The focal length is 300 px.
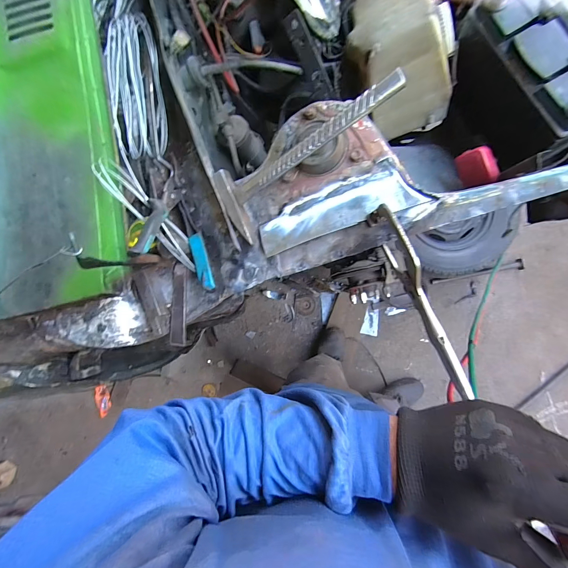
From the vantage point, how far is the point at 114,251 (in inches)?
16.86

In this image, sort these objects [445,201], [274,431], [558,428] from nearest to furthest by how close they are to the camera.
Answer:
[274,431], [445,201], [558,428]

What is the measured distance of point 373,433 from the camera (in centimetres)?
25.5

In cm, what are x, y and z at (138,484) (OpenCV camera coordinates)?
(-10.7, 14.7, 22.3)

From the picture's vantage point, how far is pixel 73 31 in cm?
41.4

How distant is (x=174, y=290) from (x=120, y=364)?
258mm

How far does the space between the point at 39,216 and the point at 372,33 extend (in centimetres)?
59.2

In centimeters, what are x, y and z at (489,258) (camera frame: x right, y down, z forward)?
(82.2, -10.3, 122.3)

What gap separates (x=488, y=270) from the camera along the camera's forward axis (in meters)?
1.248

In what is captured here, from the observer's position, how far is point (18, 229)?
0.413 metres

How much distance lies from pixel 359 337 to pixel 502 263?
686mm

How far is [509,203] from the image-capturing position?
37.7cm

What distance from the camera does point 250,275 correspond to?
46.1 cm

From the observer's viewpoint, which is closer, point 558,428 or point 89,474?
point 89,474

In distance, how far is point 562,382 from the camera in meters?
1.324

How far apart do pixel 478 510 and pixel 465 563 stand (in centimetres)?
8.4

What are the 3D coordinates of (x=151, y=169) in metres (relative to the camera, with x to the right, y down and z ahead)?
(-0.221, -0.192, 0.509)

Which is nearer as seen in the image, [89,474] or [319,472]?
[89,474]

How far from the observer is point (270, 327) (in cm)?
145.3

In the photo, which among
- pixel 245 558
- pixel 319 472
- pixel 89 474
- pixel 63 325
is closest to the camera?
pixel 245 558

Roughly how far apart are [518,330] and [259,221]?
141.3 cm

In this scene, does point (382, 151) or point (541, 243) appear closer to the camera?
point (382, 151)

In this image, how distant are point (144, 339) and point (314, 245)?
14.14 inches
